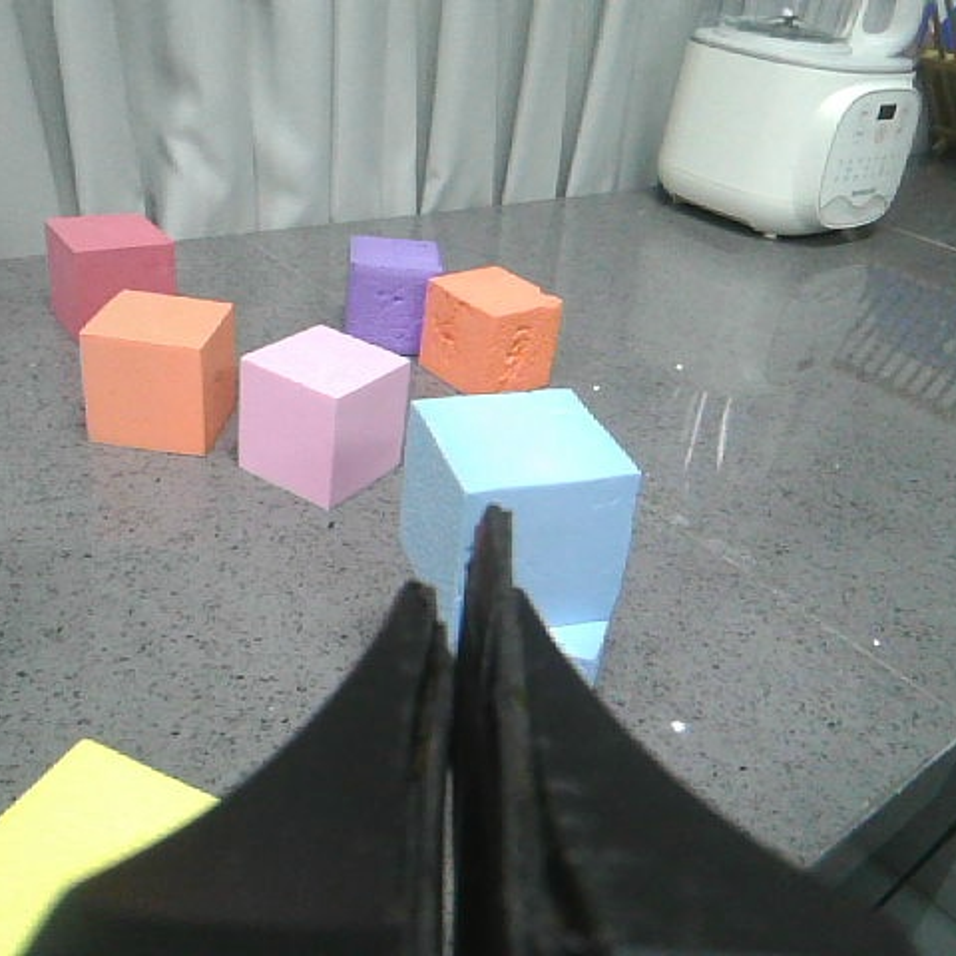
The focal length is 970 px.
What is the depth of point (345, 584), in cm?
42.9
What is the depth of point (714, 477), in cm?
55.1
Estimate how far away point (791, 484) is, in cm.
55.4
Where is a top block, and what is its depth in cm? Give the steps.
Location: (100, 253)
Edges: (51, 278), (174, 270)
Span in the image = √((174 - 51)² + (278 - 270)²) = 123 px
Physical span ≈ 7.6 cm
Depth = focal length × physical span / span in the image = 970 × 7.6 / 123 = 59.9 cm
